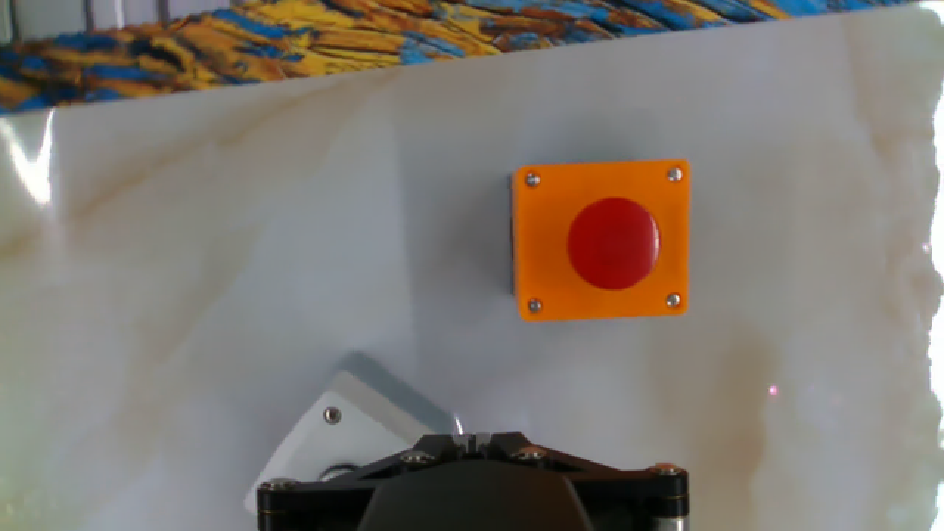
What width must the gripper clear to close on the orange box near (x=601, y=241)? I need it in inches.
3 inches

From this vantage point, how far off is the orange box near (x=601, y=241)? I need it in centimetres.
28 centimetres

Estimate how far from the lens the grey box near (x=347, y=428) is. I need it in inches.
12 inches

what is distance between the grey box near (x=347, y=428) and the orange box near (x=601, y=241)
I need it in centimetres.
14 centimetres

